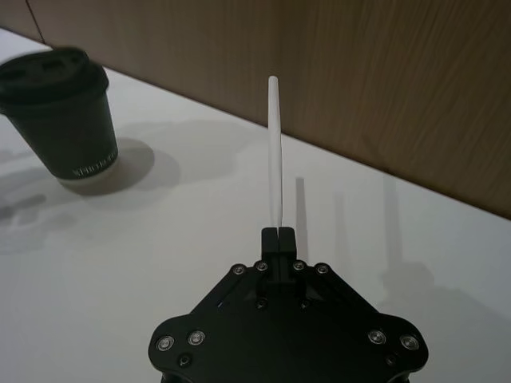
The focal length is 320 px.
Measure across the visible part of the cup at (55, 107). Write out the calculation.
Actual size ≈ 11.3 cm
Edges: (48, 51), (65, 181)
Size in the image = √((65 − 48)² + (181 − 51)²) = 131 px
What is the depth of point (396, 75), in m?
0.272
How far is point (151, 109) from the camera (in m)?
0.411
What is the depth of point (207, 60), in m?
0.377
